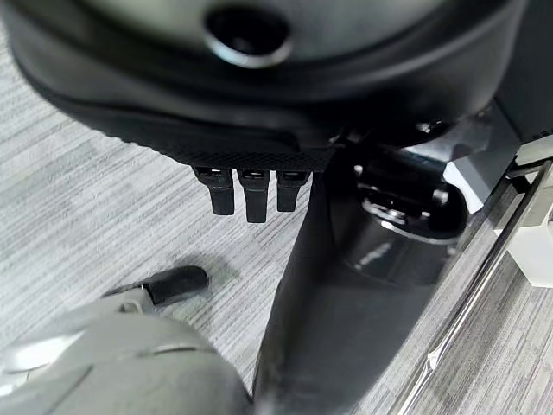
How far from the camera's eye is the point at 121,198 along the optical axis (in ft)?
1.756

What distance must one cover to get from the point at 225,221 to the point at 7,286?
0.405 meters

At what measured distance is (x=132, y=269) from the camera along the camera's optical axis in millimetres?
531

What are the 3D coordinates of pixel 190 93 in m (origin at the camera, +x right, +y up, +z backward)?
(-0.019, 0.024, -0.052)

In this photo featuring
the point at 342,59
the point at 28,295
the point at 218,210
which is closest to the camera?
the point at 342,59

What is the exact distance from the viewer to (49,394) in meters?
0.109

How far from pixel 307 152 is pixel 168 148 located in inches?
1.49

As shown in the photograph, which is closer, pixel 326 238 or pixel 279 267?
pixel 326 238

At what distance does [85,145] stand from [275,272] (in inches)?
18.82

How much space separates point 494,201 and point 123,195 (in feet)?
3.623

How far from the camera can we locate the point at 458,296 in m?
0.792

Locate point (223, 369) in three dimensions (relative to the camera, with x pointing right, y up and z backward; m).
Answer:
(-0.036, -0.084, -0.144)

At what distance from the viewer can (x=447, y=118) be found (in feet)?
0.179

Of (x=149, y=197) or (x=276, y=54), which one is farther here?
(x=149, y=197)

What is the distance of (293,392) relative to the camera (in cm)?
8.6

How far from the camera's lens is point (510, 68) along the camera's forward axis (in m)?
0.663

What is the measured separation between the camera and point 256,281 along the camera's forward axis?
616mm

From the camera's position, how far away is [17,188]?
48.2 centimetres

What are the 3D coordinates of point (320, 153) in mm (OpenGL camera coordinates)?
(8, 17, -70)

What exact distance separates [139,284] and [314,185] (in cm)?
54.5

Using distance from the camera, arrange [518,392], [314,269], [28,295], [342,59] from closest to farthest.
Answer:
[342,59] < [314,269] < [28,295] < [518,392]

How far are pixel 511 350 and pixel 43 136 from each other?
1397 mm

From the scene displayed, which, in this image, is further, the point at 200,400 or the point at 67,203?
the point at 67,203
